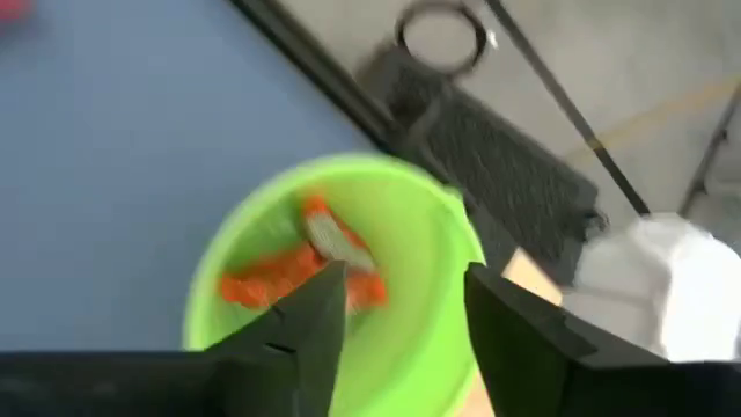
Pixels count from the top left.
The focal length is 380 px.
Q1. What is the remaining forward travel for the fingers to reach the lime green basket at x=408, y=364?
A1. 0.069 metres from the fingertips.

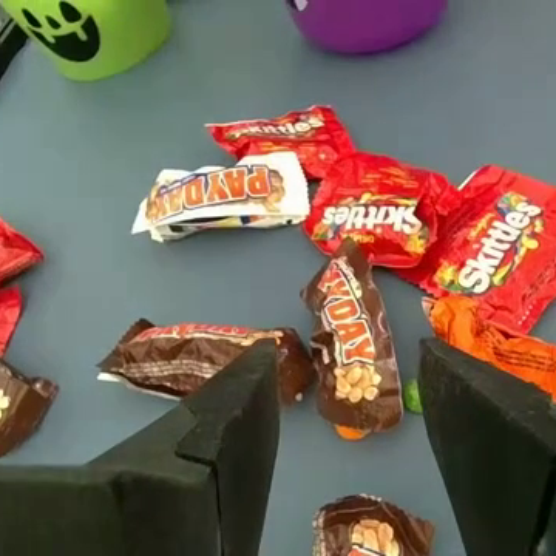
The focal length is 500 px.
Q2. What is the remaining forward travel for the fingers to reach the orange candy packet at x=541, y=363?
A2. 0.067 metres from the fingertips.

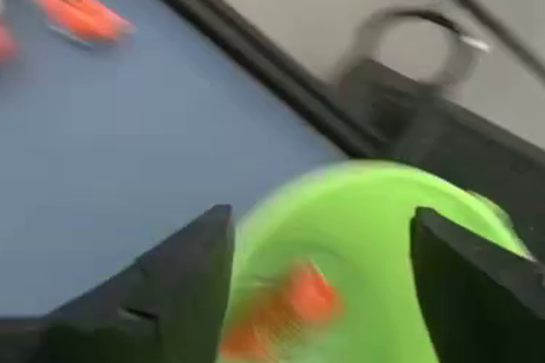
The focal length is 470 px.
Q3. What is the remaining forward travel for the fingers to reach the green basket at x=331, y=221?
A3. 0.098 metres from the fingertips.

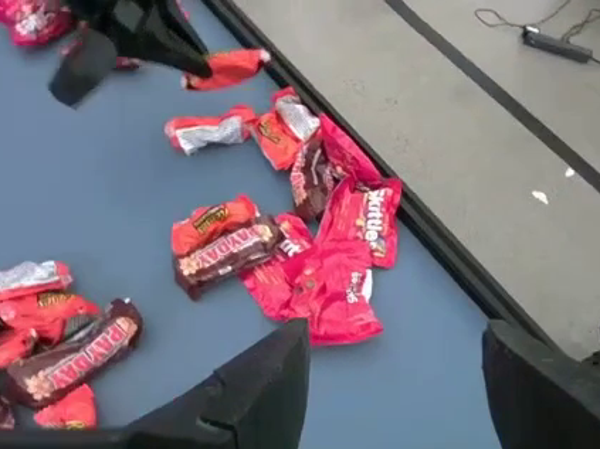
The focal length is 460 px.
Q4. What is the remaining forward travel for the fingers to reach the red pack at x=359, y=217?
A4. 0.289 metres from the fingertips.

